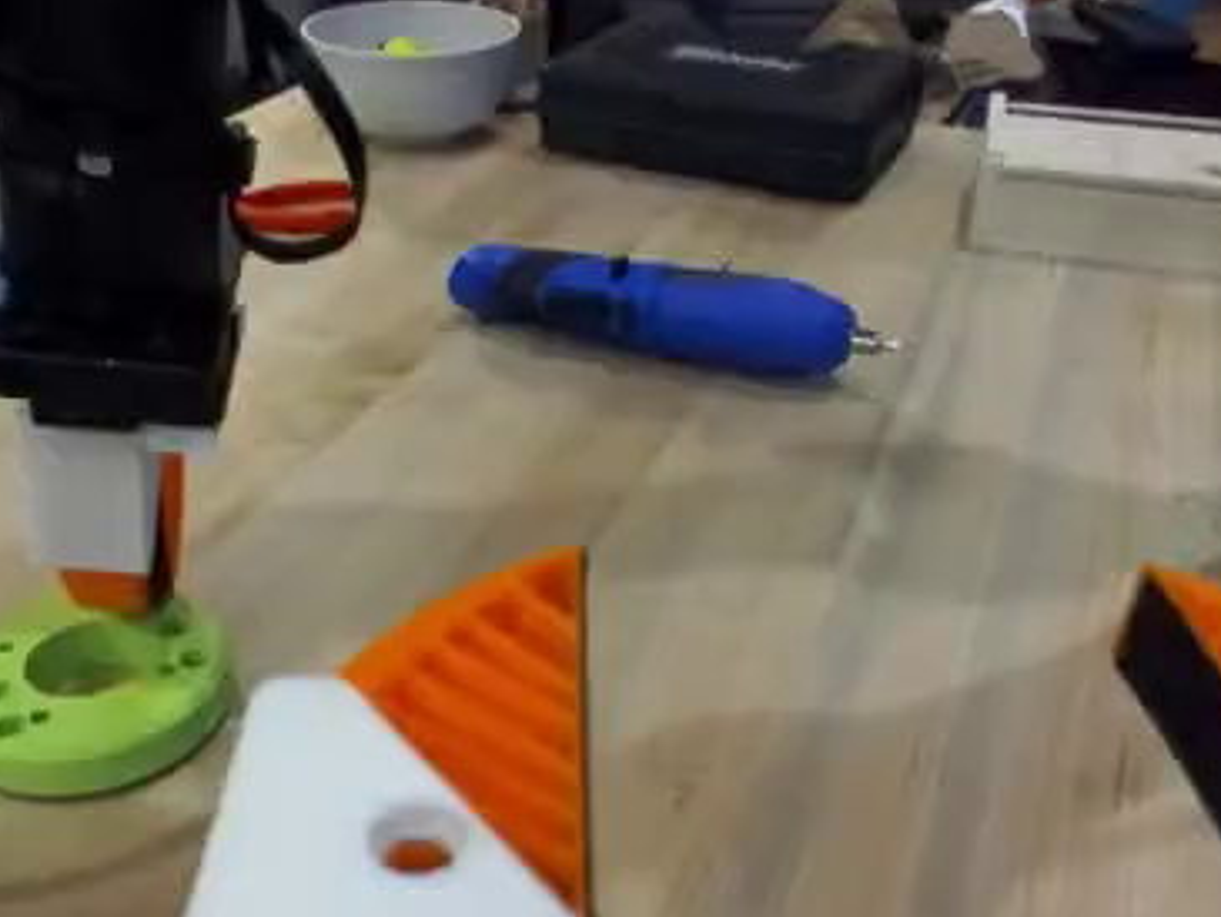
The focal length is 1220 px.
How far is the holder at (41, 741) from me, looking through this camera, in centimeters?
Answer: Depth: 36.6 cm.
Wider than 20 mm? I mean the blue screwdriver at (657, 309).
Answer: yes
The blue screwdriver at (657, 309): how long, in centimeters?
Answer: Roughly 23.0 cm at its longest.
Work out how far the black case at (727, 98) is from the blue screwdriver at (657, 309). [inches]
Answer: About 10.3 in apart.
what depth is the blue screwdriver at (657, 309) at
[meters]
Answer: Around 0.585 m.
